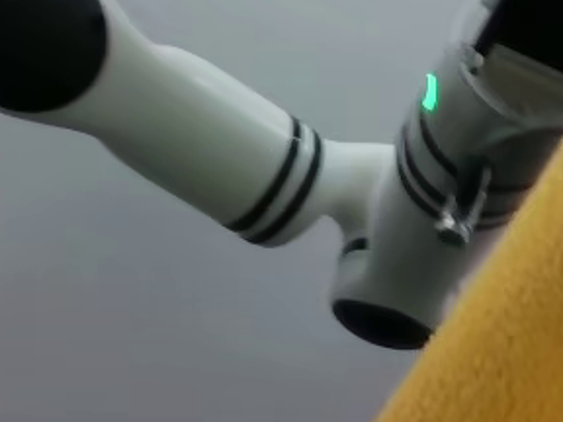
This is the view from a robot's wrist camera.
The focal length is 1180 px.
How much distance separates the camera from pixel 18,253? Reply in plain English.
690 millimeters, roughly.
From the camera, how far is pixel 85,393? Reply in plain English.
Maybe 693 millimeters.
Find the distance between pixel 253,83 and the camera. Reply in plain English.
Somewhere near 703 millimeters.
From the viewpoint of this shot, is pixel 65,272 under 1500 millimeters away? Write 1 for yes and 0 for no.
1
